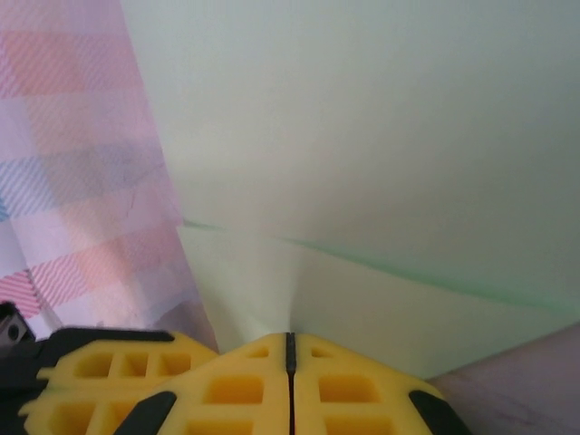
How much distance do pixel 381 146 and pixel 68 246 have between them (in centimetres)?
27.6

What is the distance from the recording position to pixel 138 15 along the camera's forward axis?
0.322 ft

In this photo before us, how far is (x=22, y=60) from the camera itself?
0.636 feet

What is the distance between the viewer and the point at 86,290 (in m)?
0.27

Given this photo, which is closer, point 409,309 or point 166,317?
point 409,309

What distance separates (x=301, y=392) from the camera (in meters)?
0.06

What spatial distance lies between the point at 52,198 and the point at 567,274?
0.965 ft

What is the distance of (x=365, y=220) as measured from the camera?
0.07 m

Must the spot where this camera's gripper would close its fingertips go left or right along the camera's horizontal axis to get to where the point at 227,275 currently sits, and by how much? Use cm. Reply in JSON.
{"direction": "left", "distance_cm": 1.9}

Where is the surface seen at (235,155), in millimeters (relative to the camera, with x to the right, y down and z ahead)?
(-12, -16, 87)

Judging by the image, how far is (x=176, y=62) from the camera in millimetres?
93

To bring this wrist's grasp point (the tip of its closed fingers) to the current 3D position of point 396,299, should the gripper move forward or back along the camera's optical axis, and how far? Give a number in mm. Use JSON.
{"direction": "back", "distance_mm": 27}

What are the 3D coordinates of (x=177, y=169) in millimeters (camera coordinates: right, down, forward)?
(-34, -15, 110)

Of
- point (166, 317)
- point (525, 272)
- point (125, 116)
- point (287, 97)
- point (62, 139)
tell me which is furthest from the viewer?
point (62, 139)

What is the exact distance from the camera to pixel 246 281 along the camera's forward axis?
10.1cm

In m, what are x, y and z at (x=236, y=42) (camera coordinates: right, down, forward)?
(-0.010, -0.037, 0.075)

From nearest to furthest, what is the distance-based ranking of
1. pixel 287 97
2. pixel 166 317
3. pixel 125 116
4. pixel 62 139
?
pixel 287 97 → pixel 125 116 → pixel 166 317 → pixel 62 139

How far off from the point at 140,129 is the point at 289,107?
2.79 inches

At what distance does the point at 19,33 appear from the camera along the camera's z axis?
18.3 centimetres

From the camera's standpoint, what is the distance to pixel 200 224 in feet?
0.36

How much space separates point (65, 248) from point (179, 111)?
0.24 metres

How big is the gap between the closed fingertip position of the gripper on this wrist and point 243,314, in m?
0.02

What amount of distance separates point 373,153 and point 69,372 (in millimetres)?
107

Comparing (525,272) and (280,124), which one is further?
(280,124)

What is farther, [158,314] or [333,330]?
[158,314]

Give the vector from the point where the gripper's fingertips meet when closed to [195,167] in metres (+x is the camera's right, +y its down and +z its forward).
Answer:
(-0.027, -0.050, 0.009)

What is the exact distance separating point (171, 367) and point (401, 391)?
0.279 ft
